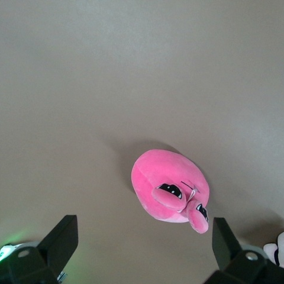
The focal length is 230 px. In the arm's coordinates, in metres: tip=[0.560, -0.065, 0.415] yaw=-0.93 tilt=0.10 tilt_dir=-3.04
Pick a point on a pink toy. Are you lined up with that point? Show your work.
Pink toy: pixel (170, 191)
Spot straight below the gripper: (163, 141)
Error right in the picture ≈ 0.015 m
Error up in the picture ≈ -0.065 m
Picture right, in the arm's axes = (cos(yaw), sin(yaw)) = (cos(-0.93), sin(-0.93)) = (0.598, -0.802)
Picture up, in the arm's axes = (-sin(yaw), cos(yaw)) = (0.802, 0.598)
Move = error right * picture right + error up * picture up = 0.015 * (0.598, -0.802) + (-0.065) * (0.802, 0.598) = (-0.043, -0.051) m
Target = tip + move = (0.560, -0.065) + (-0.043, -0.051) = (0.517, -0.116) m
Distance to move = sqrt((-0.043)^2 + (-0.051)^2) = 0.067 m
Lined up (within 0.02 m)? 0.067 >= 0.02, so no
